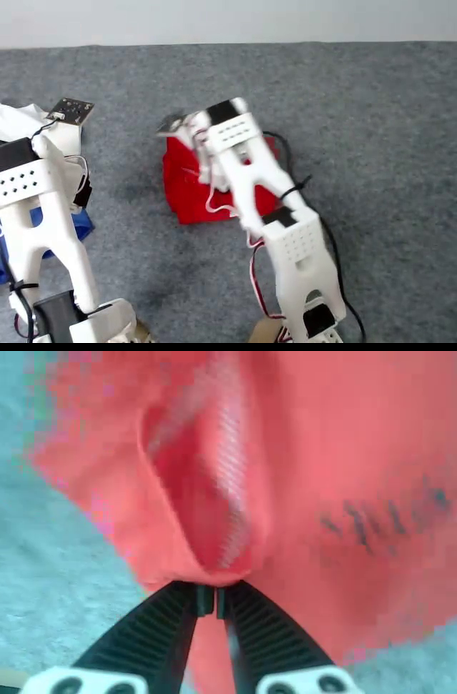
1. Depth reading at the surface at (374,647)? No need to be exact. Answer in a sentence.
By my estimate, the surface at (374,647) is 18 centimeters from the camera.
2. please estimate depth for the surface at (55,633)
No need to be exact. Answer in a sentence.
In camera coordinates, the surface at (55,633) has a depth of 20 centimeters.
3. Estimate the real-world distance between the surface at (296,645) and the surface at (110,435). No need to be exact. Answer in a sentence.
In the real scene, the surface at (296,645) and the surface at (110,435) are separated by 10 centimeters, point to point.
